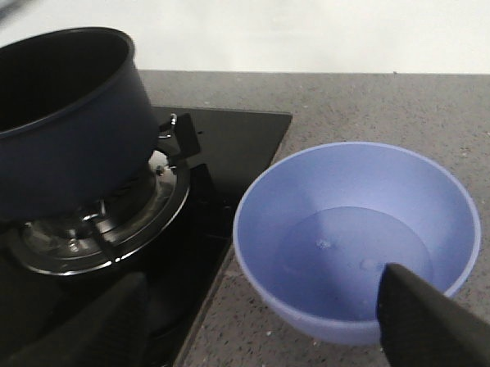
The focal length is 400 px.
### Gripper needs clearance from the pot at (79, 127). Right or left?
right

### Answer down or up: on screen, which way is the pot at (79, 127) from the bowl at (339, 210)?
up

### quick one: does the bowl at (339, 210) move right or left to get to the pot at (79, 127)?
left

